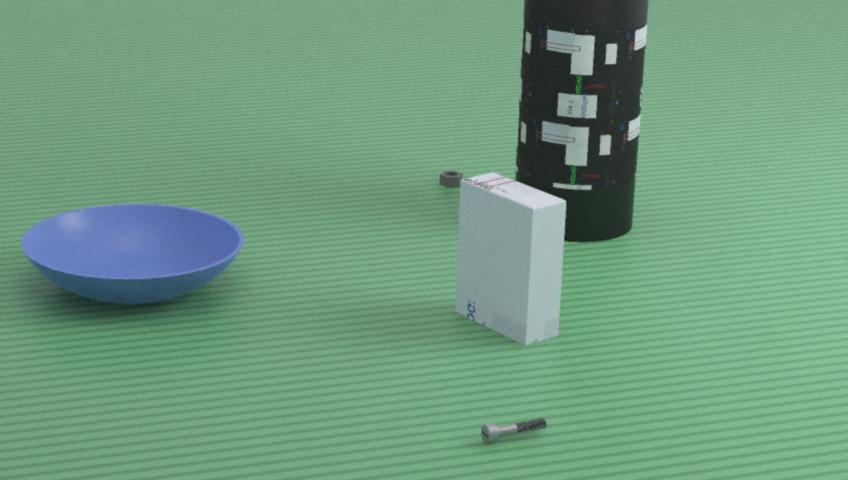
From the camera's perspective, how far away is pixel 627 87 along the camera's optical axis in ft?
4.579

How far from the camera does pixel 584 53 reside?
1376 mm

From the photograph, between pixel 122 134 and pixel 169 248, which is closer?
pixel 169 248

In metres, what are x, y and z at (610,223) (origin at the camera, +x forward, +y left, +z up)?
(1.426, -0.134, 0.012)

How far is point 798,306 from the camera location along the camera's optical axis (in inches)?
51.91

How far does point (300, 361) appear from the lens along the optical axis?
120.5 cm

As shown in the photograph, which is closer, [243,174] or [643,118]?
[243,174]

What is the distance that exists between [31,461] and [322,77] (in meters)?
0.810

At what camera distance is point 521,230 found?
1220 mm

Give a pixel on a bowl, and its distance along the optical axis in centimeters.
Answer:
(132, 251), 135.5 centimeters

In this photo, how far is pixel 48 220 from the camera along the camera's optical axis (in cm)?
133.4

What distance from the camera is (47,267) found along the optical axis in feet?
4.107

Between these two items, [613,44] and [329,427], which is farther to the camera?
[613,44]

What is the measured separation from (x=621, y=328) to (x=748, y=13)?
3.043 feet

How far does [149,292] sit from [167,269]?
0.084 metres

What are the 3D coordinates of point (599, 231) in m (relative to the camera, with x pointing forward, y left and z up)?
(1.423, -0.126, 0.006)

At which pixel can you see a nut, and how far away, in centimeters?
(451, 178), 152.9 centimeters

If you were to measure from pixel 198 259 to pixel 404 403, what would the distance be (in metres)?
0.248

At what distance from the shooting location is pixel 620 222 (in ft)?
4.700
